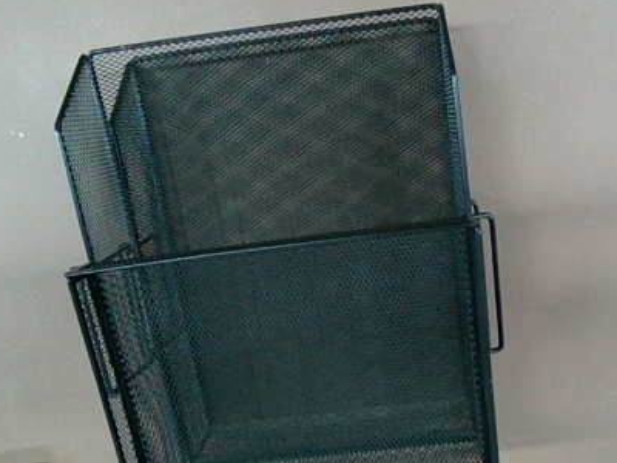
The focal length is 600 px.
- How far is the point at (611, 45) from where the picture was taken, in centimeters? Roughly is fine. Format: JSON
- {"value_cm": 45}
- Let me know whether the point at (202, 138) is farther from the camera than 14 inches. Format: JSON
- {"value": true}
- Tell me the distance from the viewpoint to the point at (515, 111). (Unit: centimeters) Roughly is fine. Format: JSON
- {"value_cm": 47}
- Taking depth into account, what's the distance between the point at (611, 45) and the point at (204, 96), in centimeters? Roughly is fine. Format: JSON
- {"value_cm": 32}
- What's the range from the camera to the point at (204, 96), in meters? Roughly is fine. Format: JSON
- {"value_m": 0.50}
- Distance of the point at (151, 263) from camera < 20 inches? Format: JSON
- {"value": true}
